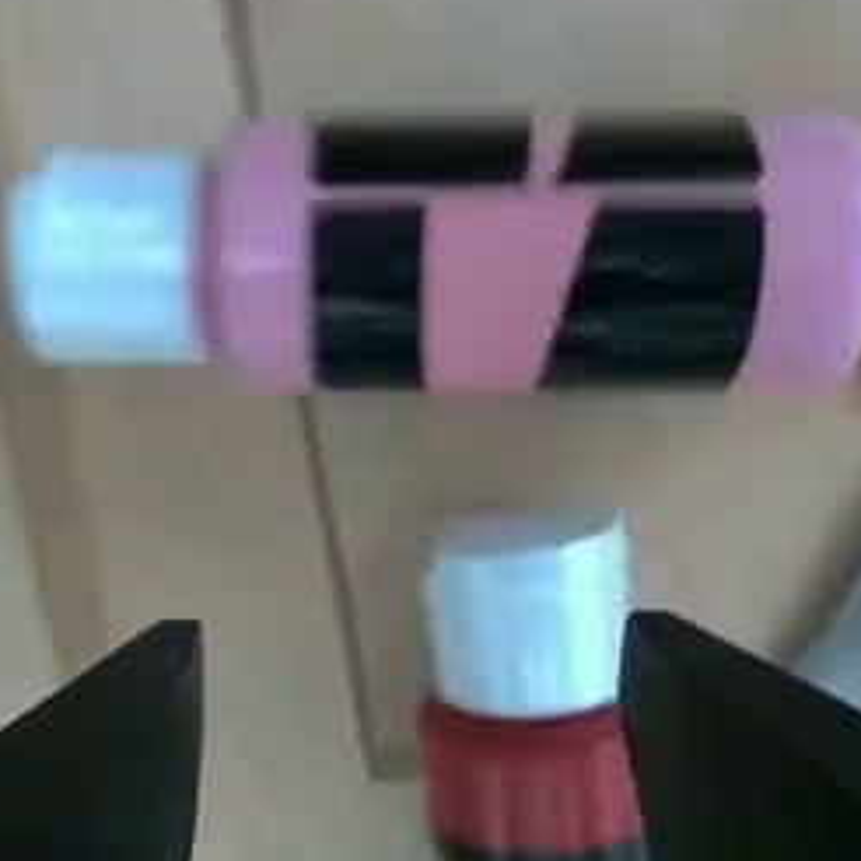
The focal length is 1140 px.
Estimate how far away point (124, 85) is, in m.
0.158
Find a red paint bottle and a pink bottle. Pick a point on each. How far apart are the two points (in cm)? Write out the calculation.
Red paint bottle: pixel (537, 810), depth: about 14.3 cm
Pink bottle: pixel (558, 250), depth: about 12.7 cm
Offset across the image: about 6.7 cm
Depth offset = 14.3 - 12.7 = 1.6 cm
Straight-line distance = sqrt(offset across the image^2 + depth offset^2) = sqrt(6.7^2 + 1.6^2) = 6.9 cm
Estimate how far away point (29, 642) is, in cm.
17.4
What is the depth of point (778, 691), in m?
0.085
